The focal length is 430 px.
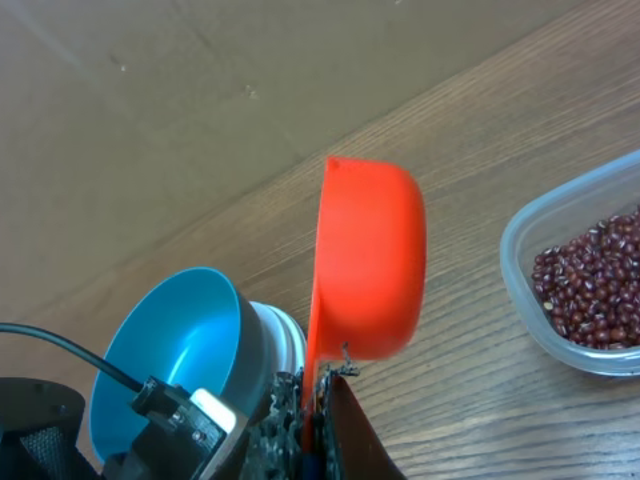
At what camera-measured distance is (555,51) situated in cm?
44.0

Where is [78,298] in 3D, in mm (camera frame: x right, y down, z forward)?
(-411, 99, 732)

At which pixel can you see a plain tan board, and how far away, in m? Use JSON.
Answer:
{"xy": [99, 80], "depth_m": 0.492}

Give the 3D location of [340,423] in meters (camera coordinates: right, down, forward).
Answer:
(0.003, 0.029, 0.069)

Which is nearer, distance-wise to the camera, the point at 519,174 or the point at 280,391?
the point at 280,391

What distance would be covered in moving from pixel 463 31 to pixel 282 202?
288 mm

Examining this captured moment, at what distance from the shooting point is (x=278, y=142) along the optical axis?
1.854 feet

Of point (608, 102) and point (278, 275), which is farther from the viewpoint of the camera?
point (278, 275)

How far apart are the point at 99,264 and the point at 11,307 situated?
22.4 cm

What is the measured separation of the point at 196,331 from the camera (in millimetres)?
428

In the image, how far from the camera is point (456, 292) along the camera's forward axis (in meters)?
0.355

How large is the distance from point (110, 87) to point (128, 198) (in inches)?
6.66

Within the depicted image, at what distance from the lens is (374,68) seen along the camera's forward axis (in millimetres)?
499

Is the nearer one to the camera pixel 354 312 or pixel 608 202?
pixel 354 312

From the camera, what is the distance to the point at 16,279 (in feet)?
2.380

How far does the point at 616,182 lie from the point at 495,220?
0.113m

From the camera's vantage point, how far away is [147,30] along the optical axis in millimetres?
456

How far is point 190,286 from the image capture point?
0.404m
